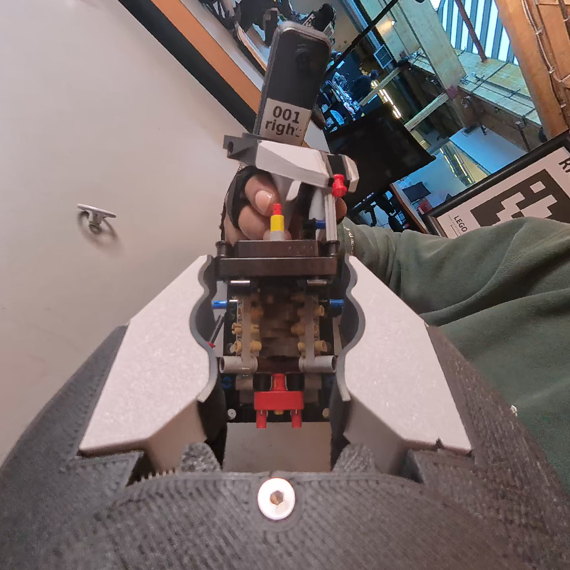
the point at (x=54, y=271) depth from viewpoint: 178 mm.
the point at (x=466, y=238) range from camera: 407 mm.
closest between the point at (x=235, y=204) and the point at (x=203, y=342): The point at (x=203, y=342).
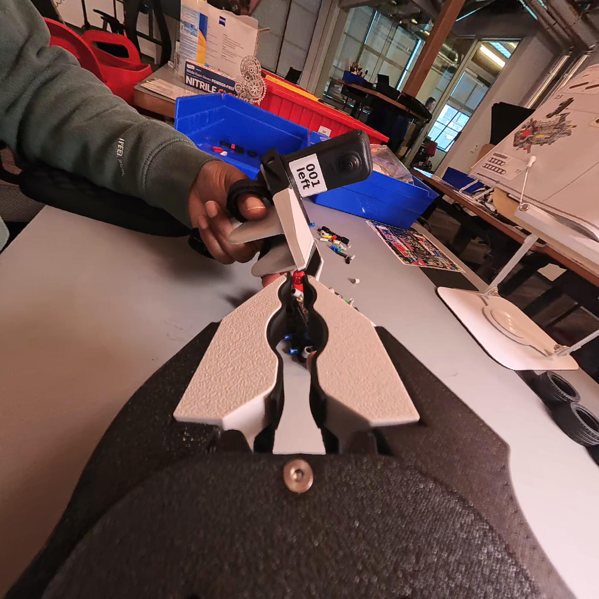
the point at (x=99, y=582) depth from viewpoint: 38 mm.
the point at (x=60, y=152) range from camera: 264 mm.
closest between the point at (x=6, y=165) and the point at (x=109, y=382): The point at (x=109, y=382).
